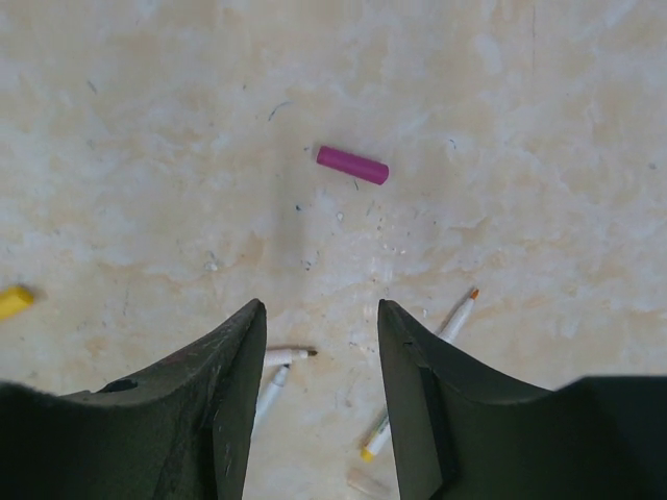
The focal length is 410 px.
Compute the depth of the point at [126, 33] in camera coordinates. 22.3 centimeters
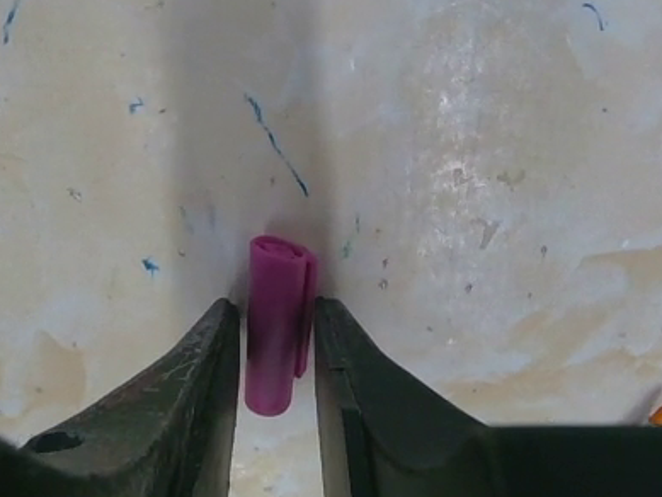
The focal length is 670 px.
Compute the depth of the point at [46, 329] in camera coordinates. 15.0 centimeters
